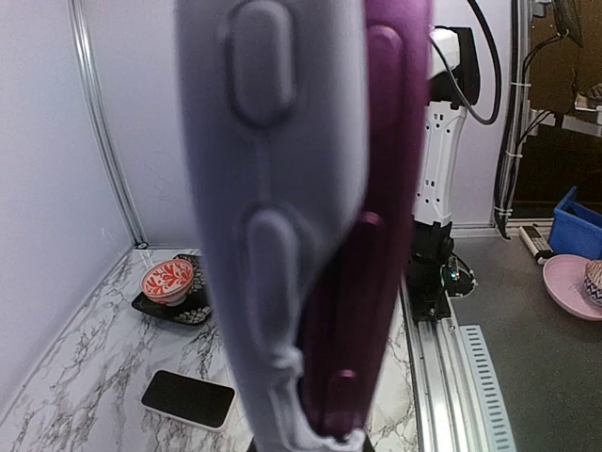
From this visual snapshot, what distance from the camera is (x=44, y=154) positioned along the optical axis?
535mm

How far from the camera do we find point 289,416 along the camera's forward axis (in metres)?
0.061

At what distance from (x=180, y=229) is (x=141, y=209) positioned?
13.6 centimetres

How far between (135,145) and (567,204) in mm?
1132

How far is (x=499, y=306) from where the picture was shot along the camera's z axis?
50.2 centimetres

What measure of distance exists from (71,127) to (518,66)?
1.045 meters

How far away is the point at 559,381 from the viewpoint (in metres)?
0.343

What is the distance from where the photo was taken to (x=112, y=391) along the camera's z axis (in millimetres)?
421

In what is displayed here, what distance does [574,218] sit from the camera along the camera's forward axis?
52.1cm

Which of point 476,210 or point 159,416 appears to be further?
point 476,210

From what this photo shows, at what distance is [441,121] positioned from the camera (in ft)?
1.386

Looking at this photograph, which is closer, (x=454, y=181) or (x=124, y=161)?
(x=454, y=181)

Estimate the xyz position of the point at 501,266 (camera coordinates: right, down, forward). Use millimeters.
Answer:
(420, 72, 594)

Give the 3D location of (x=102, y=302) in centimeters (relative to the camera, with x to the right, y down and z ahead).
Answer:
(-47.3, 16.3, 62.1)

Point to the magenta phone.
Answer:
(395, 122)

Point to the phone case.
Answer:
[306, 151]

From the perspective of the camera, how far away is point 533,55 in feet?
1.573

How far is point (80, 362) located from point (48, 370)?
86mm

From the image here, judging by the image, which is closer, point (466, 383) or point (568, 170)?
point (466, 383)
